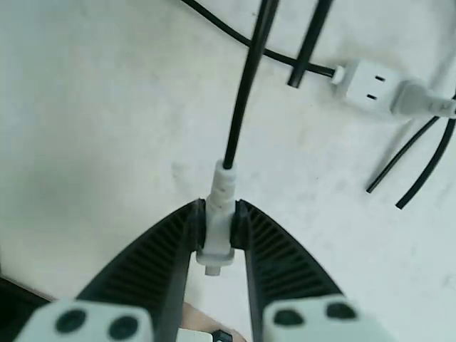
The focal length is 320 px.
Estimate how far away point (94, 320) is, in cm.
7.1
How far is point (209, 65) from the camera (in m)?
0.216
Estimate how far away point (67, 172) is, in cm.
23.6
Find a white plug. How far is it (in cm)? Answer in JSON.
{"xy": [375, 88], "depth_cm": 21.1}
